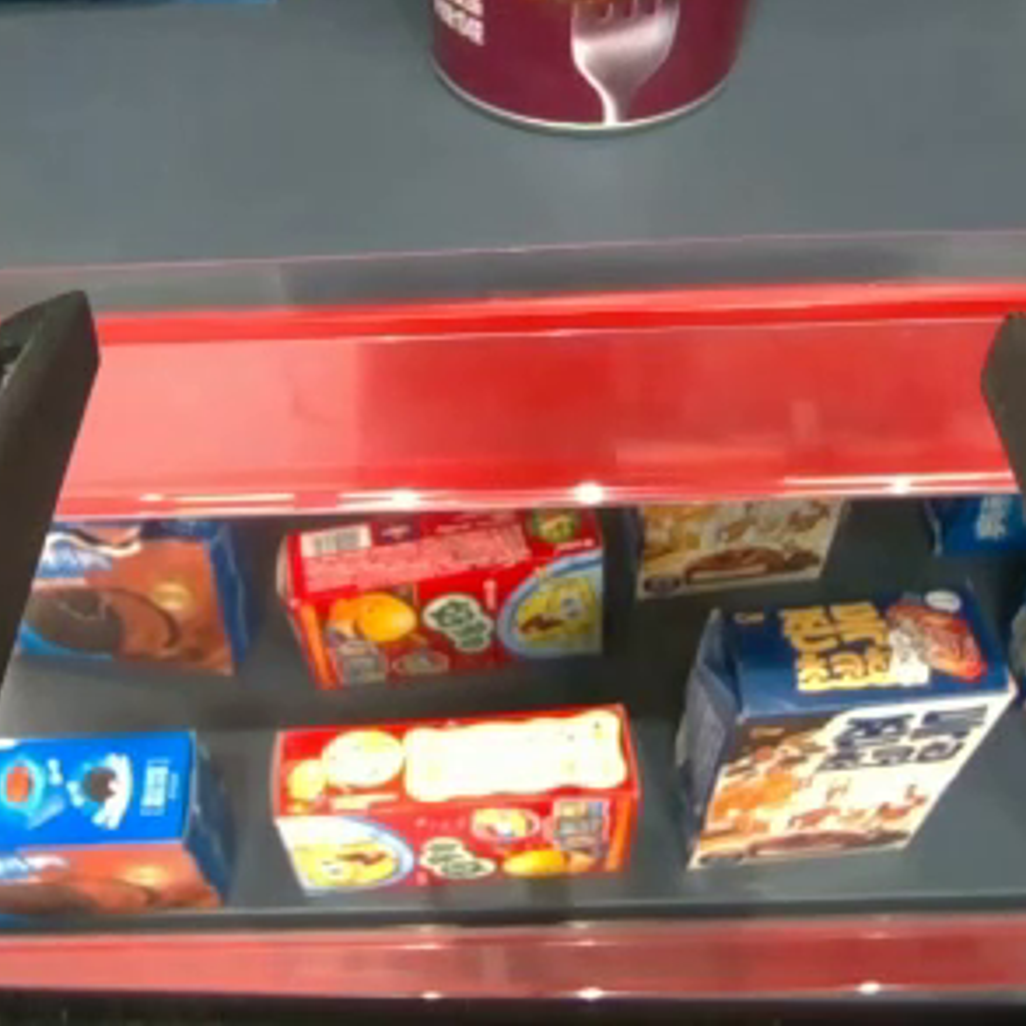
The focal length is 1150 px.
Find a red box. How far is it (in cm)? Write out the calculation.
Location: (491, 796)
Edge pixels: (274, 814), (638, 786)
Size in pixels = √((638 − 274)² + (814 − 786)²) = 365 px
Actual size ≈ 14.4 cm
Distance from the camera = focal length × actual size ÷ size in pixels = 1150 × 14.4 ÷ 365 = 45.4 cm
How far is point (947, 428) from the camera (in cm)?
20.9
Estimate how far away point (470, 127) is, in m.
0.225
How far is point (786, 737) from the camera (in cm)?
40.9
